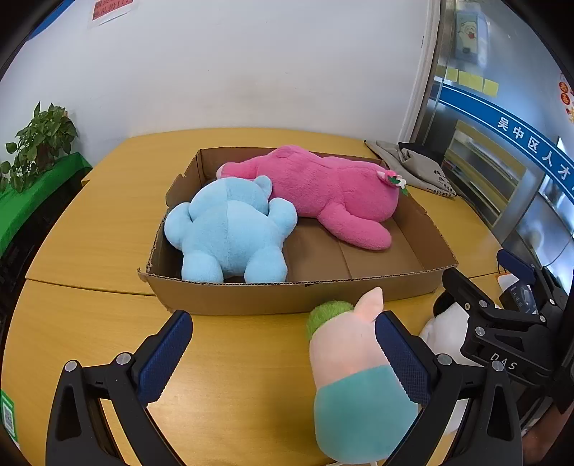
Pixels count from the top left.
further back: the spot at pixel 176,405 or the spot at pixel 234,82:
spot at pixel 234,82
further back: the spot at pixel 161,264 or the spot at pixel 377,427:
spot at pixel 161,264
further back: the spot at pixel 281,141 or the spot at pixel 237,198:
spot at pixel 281,141
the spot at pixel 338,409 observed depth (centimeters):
14
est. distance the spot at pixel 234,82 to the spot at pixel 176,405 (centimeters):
96
